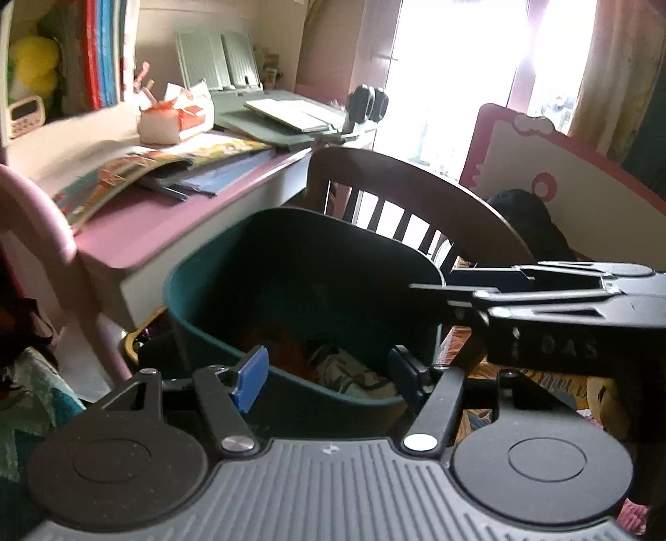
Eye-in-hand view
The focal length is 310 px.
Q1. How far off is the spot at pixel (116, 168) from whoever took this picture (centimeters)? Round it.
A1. 31 cm

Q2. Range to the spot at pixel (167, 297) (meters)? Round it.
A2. 0.21 m

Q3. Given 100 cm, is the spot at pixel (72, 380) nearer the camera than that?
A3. yes

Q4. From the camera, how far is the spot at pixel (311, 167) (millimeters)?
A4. 556 mm

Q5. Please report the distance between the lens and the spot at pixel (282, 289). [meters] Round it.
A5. 0.41 m

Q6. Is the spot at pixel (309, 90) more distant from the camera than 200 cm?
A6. no

